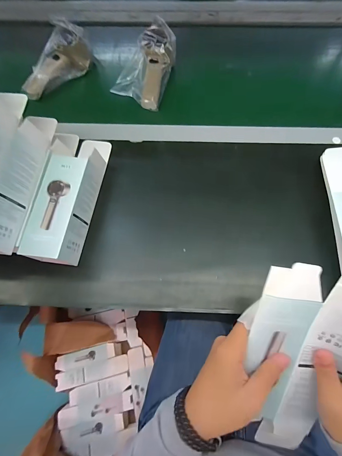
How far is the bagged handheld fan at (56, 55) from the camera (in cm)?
50.7
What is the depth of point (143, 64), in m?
0.462
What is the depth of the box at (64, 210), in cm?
40.6
